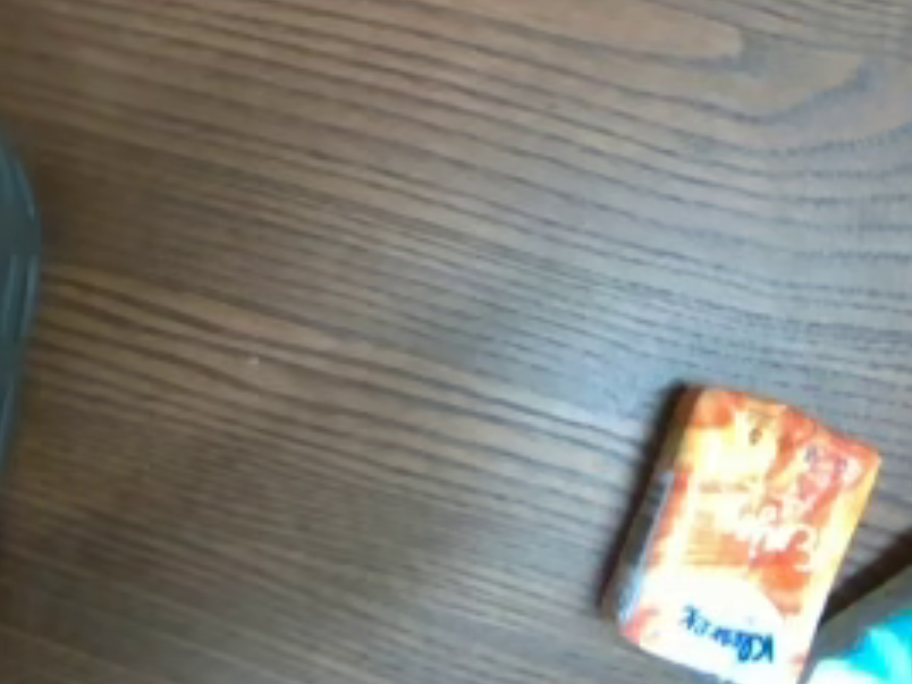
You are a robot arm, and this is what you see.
How far is the orange pack from where the picture was taken? 30.6cm
Planning a pinch grasp on the orange pack: how wide is it? 5.5cm
